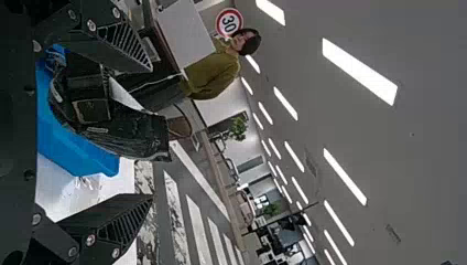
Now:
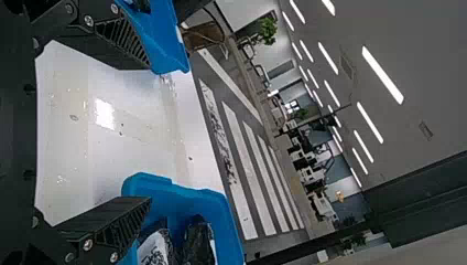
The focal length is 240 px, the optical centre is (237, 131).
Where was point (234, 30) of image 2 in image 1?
[207, 125]
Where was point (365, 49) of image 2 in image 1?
[325, 150]
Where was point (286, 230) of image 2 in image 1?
out of view
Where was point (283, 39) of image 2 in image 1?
[253, 136]
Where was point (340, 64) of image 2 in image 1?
[305, 163]
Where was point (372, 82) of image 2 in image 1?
[336, 181]
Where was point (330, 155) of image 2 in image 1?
[302, 257]
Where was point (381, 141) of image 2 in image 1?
[352, 244]
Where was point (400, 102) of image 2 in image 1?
[363, 202]
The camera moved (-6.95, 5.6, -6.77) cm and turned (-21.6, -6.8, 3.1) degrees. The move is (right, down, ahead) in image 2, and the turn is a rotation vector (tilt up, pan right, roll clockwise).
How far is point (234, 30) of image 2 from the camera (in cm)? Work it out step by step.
Same point in image 1: (207, 125)
Lens distortion: small
Corrected for the turn = (207, 125) rotated by (21.6, 6.8, -3.1) degrees = (232, 30)
Disparity in x = 232 - 234 = -2 px, too small to triangulate
Estimated depth ≈ 912.2 cm
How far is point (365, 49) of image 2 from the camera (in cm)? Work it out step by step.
Same point in image 1: (325, 150)
Lens distortion: small
Corrected for the turn = (325, 150) rotated by (21.6, 6.8, -3.1) degrees = (363, 49)
Disparity in x = 363 - 365 = -2 px, too small to triangulate
Estimated depth ≈ 446.9 cm
